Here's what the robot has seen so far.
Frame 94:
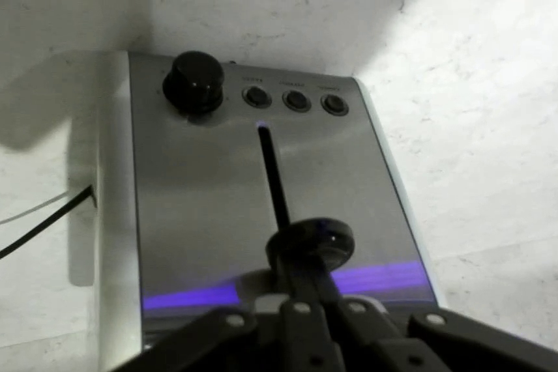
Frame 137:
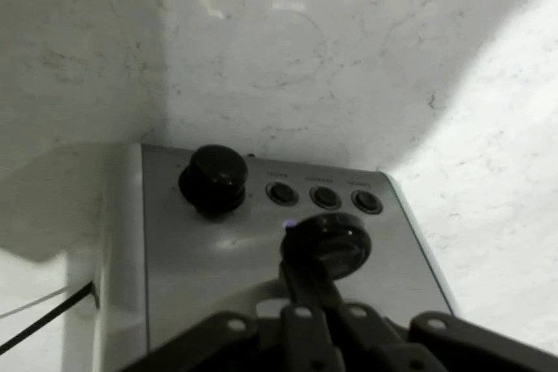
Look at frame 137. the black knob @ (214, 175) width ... 2.8 cm
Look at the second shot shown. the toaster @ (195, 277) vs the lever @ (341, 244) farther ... the toaster
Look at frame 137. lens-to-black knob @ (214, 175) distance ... 19.4 cm
